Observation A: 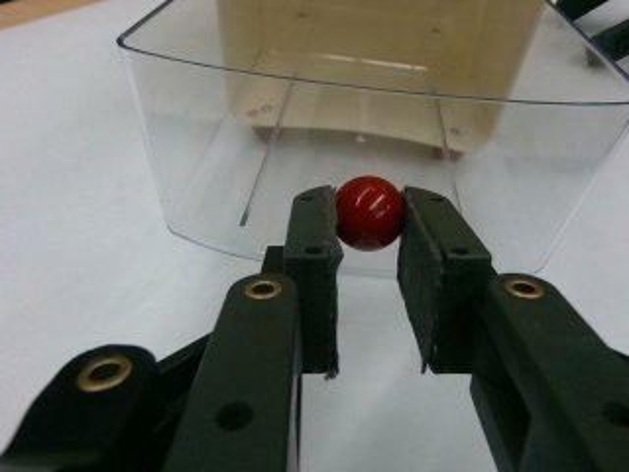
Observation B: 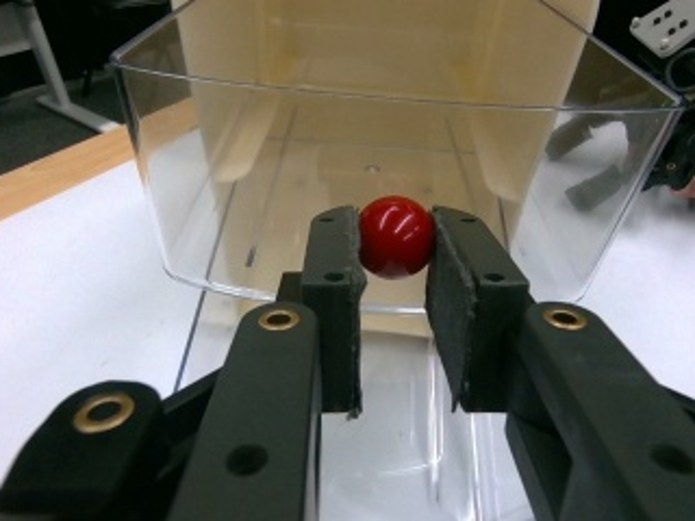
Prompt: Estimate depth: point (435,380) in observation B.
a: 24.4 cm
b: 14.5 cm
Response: a: 24.4 cm

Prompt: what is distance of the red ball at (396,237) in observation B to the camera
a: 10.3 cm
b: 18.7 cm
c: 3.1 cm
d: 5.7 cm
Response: a: 10.3 cm

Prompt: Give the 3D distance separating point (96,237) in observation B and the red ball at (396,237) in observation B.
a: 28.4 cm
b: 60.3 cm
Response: a: 28.4 cm

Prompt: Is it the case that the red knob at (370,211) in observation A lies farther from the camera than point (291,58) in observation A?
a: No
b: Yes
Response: a: No

